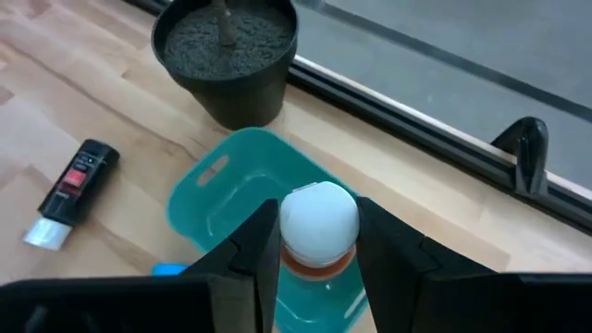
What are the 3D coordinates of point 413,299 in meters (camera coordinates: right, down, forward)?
(0.026, 0.029, 0.065)

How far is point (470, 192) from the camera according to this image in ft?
0.912

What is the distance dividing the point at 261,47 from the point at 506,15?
1.949 m

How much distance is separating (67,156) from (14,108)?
0.347ft

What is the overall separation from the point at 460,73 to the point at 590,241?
143.5 centimetres

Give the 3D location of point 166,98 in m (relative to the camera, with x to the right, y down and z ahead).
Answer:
(-0.144, -0.075, 0.339)

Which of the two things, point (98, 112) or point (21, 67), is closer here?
point (98, 112)

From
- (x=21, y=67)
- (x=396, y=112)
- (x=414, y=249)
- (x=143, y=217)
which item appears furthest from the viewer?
(x=21, y=67)

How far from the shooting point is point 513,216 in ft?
0.872

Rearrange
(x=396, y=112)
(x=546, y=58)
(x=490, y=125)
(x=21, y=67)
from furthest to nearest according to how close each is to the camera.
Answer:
1. (x=546, y=58)
2. (x=490, y=125)
3. (x=21, y=67)
4. (x=396, y=112)

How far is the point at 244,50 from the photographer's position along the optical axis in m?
0.254

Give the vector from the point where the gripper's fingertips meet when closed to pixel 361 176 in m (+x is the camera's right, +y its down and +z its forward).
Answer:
(0.053, -0.007, 0.180)

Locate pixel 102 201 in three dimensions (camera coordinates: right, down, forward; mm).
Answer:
(-184, 35, 286)

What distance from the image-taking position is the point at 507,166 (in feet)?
0.883

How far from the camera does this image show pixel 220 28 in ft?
0.795

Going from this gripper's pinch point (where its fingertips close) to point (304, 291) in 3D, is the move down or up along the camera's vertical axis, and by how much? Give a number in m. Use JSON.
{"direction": "down", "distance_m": 0.084}

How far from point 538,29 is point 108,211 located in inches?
82.31

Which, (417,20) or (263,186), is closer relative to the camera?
(263,186)

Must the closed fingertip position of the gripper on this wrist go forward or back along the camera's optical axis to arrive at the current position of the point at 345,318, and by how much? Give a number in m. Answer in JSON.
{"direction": "forward", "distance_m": 0.118}

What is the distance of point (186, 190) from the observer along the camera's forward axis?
0.230 metres

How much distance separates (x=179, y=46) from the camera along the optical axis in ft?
0.846

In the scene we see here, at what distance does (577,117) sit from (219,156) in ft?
5.716

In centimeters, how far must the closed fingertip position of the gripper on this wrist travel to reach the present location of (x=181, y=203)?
15.5

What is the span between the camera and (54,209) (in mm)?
252

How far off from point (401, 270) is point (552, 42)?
2.060m

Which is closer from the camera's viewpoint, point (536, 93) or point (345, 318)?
point (345, 318)

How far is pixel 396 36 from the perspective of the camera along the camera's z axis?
1.596 meters
